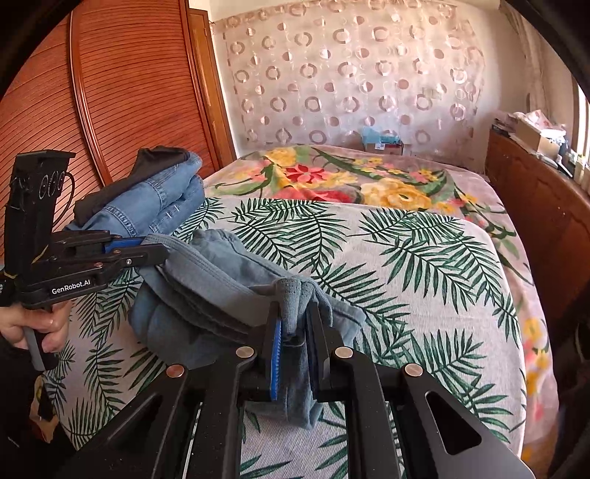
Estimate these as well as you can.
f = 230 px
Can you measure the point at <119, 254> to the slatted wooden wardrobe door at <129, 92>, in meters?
1.005
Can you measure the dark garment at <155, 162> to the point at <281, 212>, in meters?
0.242
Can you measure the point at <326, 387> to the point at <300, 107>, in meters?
2.088
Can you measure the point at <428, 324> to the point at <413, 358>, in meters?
0.038
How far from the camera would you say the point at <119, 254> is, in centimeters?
13.9
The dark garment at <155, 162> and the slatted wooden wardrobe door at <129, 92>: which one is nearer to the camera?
dark garment
